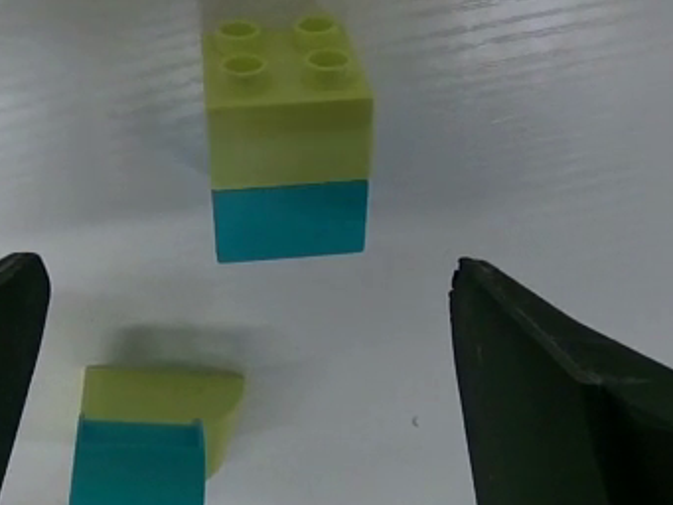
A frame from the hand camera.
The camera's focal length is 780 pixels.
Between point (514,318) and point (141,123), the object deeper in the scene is point (141,123).
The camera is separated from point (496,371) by 4.7 inches.
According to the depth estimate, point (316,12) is 6.4 inches from the camera.
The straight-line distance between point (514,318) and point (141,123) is 4.0 inches.
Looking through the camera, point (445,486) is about 11.5 inches away.
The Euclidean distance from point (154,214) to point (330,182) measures 2.3 inches.
